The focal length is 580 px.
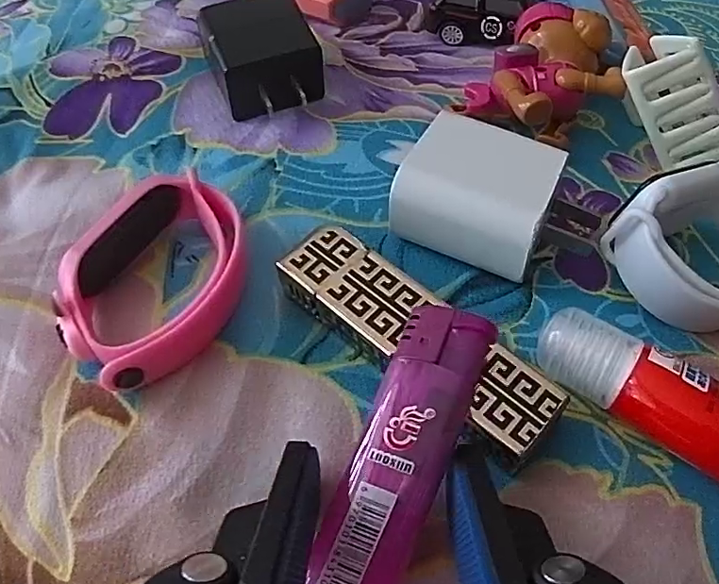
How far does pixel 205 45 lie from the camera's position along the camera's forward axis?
0.715 ft

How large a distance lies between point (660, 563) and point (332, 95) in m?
0.195

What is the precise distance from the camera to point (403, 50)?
242mm

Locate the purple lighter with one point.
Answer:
(386, 491)

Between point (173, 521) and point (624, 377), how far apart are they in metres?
0.110

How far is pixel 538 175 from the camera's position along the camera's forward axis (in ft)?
0.504

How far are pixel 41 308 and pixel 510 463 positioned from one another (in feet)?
0.454

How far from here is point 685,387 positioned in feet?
0.385

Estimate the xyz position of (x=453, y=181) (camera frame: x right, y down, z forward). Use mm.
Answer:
(25, -30, 153)

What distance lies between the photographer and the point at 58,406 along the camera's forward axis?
13.8cm

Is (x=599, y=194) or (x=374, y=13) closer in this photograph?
(x=599, y=194)

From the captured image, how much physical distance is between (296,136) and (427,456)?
0.427 feet

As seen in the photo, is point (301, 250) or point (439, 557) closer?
point (439, 557)

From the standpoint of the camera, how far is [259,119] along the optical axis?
21.2cm

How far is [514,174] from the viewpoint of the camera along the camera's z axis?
0.505 ft

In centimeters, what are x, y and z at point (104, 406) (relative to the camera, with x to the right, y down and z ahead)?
(-6.6, 2.9, 13.8)

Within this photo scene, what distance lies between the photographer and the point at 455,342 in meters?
0.123

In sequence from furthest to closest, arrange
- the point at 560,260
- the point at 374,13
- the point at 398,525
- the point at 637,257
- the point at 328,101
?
the point at 374,13, the point at 328,101, the point at 560,260, the point at 637,257, the point at 398,525
